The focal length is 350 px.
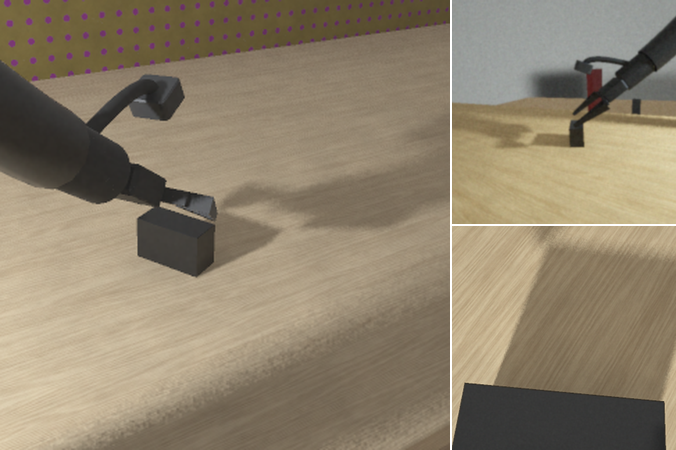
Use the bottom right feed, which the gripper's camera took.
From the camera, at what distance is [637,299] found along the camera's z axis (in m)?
0.211

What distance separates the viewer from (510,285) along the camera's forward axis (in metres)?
0.209

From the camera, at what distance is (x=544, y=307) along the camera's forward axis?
0.671 feet

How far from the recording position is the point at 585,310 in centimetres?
20.5

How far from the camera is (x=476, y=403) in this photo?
0.426ft

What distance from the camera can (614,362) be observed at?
193mm

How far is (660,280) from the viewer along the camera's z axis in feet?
0.714

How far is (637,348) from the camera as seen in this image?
0.649ft

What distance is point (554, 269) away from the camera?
0.216m
